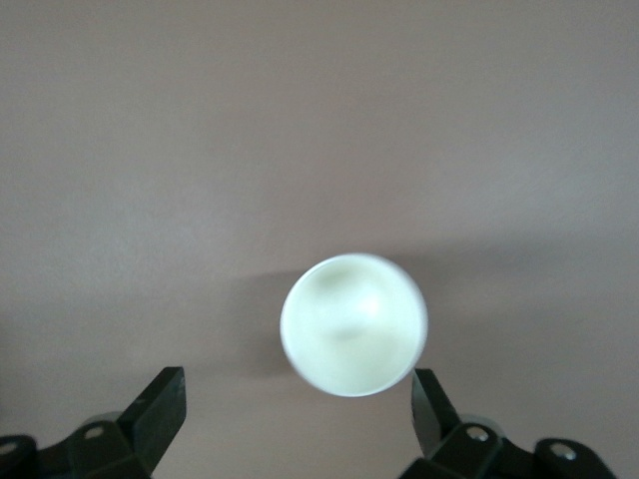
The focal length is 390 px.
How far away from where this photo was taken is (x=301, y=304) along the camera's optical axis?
0.772ft

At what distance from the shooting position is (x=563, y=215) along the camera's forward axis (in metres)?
0.30

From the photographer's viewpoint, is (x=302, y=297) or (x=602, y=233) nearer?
(x=302, y=297)

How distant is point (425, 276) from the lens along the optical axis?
0.956 ft

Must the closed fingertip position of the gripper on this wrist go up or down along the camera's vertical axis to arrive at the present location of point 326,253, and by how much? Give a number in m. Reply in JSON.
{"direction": "up", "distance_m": 0.055}

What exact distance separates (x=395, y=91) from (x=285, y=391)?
24.0 centimetres

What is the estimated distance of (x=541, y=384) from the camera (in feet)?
0.96

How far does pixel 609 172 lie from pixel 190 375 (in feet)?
1.17

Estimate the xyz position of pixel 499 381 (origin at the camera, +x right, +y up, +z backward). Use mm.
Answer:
(135, -105, -293)

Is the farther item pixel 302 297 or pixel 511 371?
pixel 511 371

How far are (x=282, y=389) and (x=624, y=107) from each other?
13.52 inches

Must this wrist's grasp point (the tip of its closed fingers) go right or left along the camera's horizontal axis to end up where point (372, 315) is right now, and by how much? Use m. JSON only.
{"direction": "right", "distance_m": 0.043}

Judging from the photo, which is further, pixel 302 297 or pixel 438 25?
pixel 438 25

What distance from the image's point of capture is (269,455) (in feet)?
0.93

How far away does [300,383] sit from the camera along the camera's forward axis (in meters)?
0.28

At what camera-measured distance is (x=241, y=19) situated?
288mm

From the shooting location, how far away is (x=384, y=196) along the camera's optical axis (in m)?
0.29

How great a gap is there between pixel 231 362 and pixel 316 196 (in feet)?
0.45

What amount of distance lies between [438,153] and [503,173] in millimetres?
53

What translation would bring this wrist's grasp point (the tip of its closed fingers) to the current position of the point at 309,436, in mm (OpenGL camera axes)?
(0, -80, -121)

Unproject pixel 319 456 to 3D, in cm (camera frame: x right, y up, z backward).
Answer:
(-0.2, -15.8, -28.5)

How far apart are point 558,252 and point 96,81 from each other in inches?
14.63

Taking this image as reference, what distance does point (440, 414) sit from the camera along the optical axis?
117 millimetres

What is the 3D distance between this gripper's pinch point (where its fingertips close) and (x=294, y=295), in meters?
0.07

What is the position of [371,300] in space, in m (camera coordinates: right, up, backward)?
(0.032, -0.037, -0.251)
